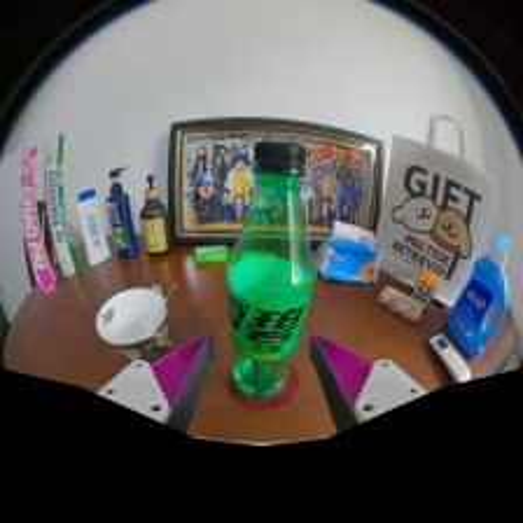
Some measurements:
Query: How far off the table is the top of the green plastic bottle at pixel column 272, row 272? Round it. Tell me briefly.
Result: It reaches 10 inches.
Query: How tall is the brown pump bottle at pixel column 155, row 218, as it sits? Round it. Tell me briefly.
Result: I'd say 6 inches.
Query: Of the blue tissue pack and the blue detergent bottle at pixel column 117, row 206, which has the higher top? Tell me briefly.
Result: It's the blue detergent bottle.
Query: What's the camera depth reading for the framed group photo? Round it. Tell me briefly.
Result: The camera is 20 inches from the framed group photo.
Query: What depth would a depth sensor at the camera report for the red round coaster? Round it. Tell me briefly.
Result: Estimated at 8 inches.
